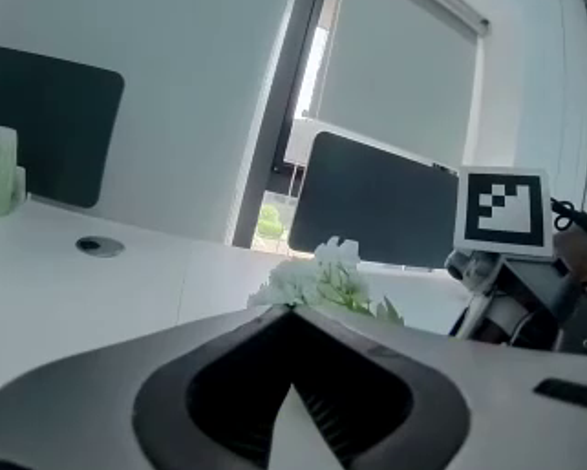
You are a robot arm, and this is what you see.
Find out if pixel (357, 187) is farther than 20 centimetres from the camera
Yes or no?
Yes

How far from the camera would you say pixel (291, 96) is? (in centimeters)
~72.9 centimetres

How far are pixel (454, 180) and pixel (225, 187) from each other? (in centimeters)
~55.1 centimetres

From this vantage point, how far off is pixel (225, 187)? (in centimeters)
~63.5 centimetres

Of pixel (359, 156) and pixel (439, 209), which sits deeper in the scene?
Pixel (439, 209)

whats closer to the camera pixel (454, 180) or pixel (377, 99)
Pixel (454, 180)

